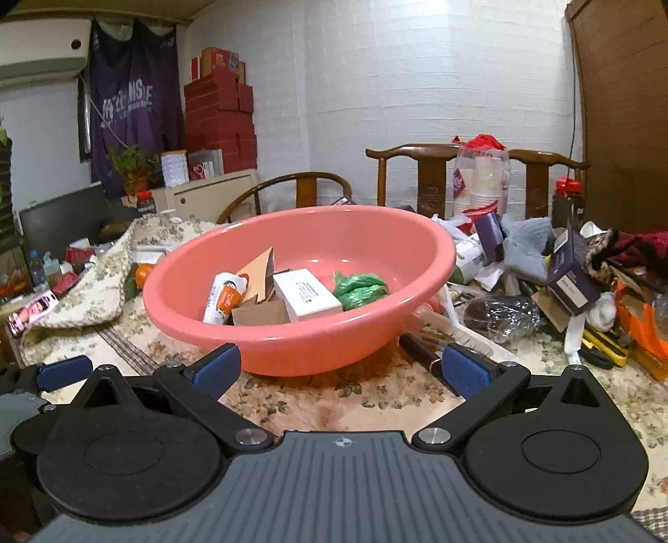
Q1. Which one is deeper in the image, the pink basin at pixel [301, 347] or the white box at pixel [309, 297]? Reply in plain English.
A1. The white box is the more distant one.

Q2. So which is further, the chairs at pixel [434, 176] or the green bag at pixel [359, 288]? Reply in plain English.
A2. It's the chairs.

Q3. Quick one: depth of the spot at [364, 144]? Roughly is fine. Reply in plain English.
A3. I'd say 146 centimeters.

